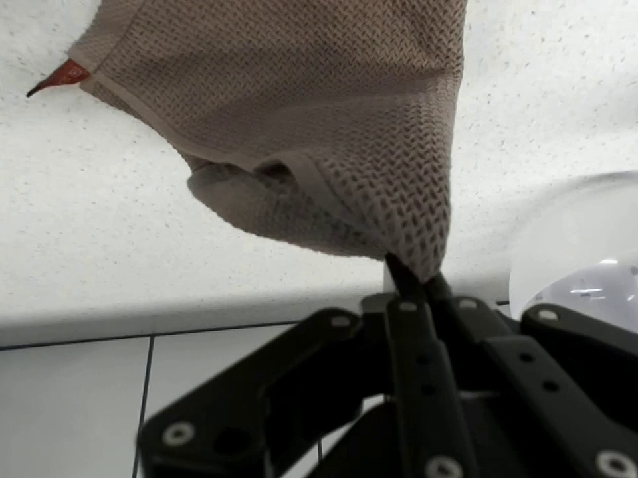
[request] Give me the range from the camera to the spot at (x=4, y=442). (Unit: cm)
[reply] 55.9 cm
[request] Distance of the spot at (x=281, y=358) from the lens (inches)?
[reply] 4.2 in
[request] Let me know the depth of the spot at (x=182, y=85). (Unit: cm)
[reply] 25.5 cm
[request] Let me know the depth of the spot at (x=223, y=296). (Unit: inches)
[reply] 21.8 in
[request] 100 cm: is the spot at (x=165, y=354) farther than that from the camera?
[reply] No
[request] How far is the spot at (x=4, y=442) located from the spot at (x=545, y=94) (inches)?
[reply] 25.7 in
